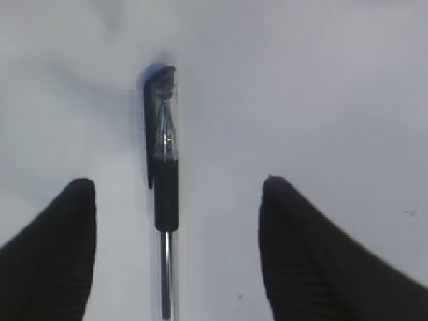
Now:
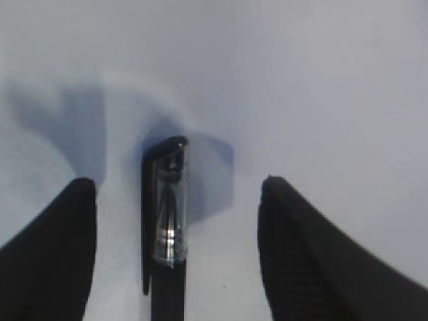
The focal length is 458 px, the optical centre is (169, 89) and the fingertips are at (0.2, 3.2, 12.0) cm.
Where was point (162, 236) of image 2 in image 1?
[160, 139]
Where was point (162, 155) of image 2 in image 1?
[157, 79]
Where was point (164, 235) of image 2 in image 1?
[162, 138]
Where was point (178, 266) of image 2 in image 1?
[172, 161]
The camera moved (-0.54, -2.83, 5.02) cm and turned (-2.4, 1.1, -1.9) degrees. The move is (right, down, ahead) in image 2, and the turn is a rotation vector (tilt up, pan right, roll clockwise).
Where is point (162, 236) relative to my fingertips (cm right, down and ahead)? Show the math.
Same point in image 1: (160, 139)
Lens distortion: small
Without the rotation = (160, 139) rotated by (2.4, -1.1, 1.9) degrees = (150, 119)
Parallax in y = 119 - 236 = -117 px
Pixels from centre = 119 - 89 = 30 px
Depth = (focal length × move down - pixels from centre × move ahead) / parallax = (458 × (-2.83) - 30 × 5.02) / (-117) = (-1296.14 - 150.6) / (-117) = -1446.74 / (-117) = 12.4 cm
Right of the camera = (x - centre x) × depth / focal length = (162 - 169) × 12.4 / 458 = -0.2 cm
Down from the camera = (y - centre y) × depth / focal length = (236 - 89) × 12.4 / 458 = 4.0 cm
Offset = (right, down, depth) - fingertips = (-0.2, 4.0, 12.4) - (0.2, 3.2, 12.0) = (-0.4, 0.8, 0.4) cm
Is that point where the fingertips would close? yes
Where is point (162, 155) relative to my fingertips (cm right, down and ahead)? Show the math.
Same point in image 1: (157, 79)
Lens distortion: small
Without the rotation = (157, 79) rotated by (2.4, -1.1, 1.9) degrees = (149, 59)
Parallax in y = 59 - 155 = -96 px
Pixels from centre = 59 - 89 = -30 px
Depth = (focal length × move down - pixels from centre × move ahead) / parallax = (458 × (-2.83) - (-30) × 5.02) / (-96) = (-1296.14 - (-150.6)) / (-96) = -1145.54 / (-96) = 11.9 cm
Right of the camera = (x - centre x) × depth / focal length = (162 - 169) × 11.9 / 458 = -0.2 cm
Down from the camera = (y - centre y) × depth / focal length = (155 - 89) × 11.9 / 458 = 1.7 cm
Offset = (right, down, depth) - fingertips = (-0.2, 1.7, 11.9) - (0.2, 3.2, 12.0) = (-0.4, -1.5, -0.1) cm
Is that point where the fingertips would close? maybe
